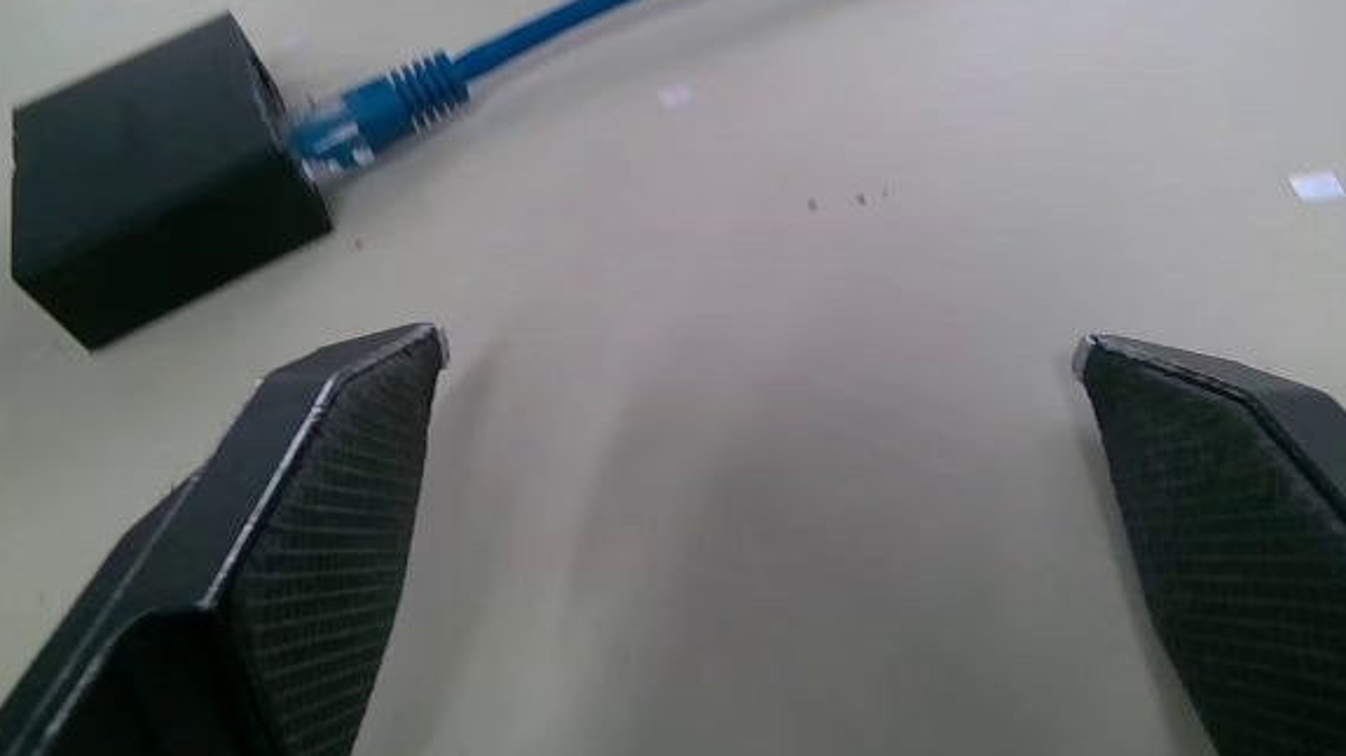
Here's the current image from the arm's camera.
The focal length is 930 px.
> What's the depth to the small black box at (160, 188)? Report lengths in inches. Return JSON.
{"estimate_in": 5.2}
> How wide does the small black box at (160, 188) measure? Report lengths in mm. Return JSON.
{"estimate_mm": 42}
